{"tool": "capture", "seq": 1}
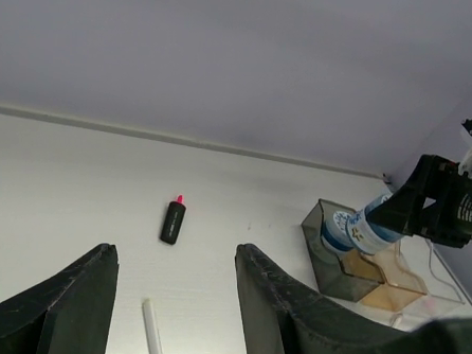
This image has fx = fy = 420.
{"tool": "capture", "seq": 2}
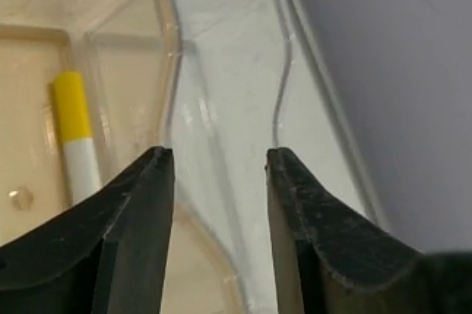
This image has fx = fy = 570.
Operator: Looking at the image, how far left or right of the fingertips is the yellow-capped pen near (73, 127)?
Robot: Probably 6.4 cm to the left.
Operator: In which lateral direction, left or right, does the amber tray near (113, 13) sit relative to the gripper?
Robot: Left, I think.
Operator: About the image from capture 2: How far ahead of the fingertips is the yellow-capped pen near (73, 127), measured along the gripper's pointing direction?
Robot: Around 5.8 cm forward.
